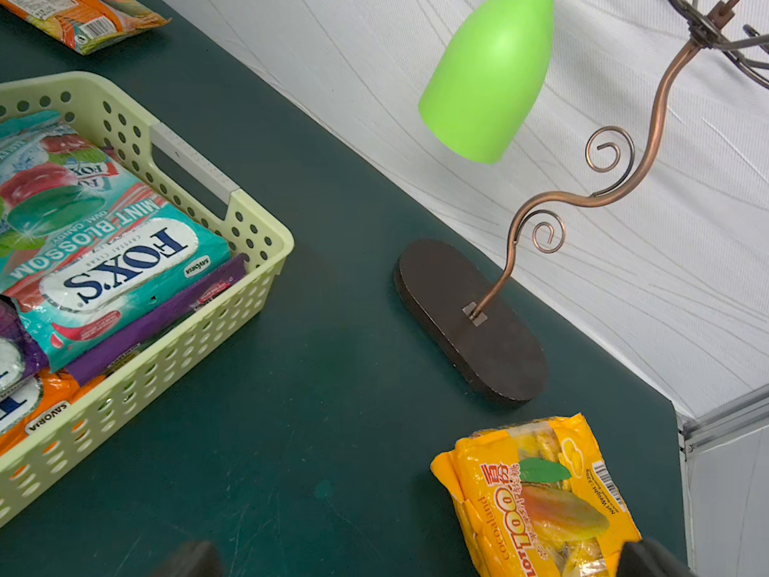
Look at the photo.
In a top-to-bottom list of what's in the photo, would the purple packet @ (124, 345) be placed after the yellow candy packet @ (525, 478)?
no

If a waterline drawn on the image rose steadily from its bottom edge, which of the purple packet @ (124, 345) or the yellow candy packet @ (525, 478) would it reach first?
the yellow candy packet

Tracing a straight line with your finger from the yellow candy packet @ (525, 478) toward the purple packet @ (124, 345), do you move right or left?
left

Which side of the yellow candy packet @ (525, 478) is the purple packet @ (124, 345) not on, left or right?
right

